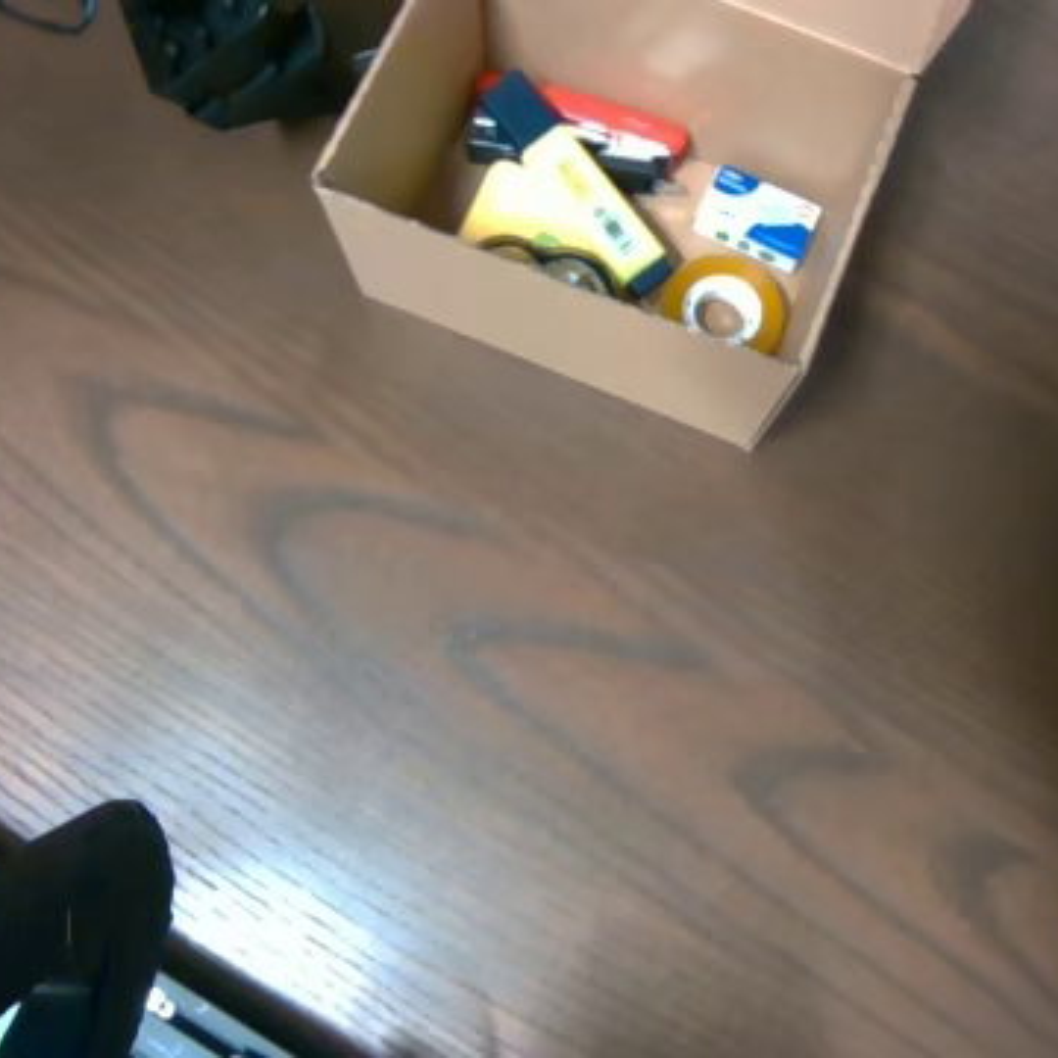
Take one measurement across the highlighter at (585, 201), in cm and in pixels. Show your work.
True size ≈ 11.5 cm
Endpoints: (496, 86), (654, 290)
Apparent size = √((654 − 496)² + (290 − 86)²) = 258 px
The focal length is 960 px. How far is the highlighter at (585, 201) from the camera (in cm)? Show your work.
Depth = focal length × true size / apparent size = 960 × 11.5 / 258 = 42.8 cm
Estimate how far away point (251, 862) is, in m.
0.382
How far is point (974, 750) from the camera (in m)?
0.409
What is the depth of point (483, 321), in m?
0.406
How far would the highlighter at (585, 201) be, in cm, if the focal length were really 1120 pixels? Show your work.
Depth = focal length × true size / apparent size = 1120 × 11.5 / 258 = 49.9 cm
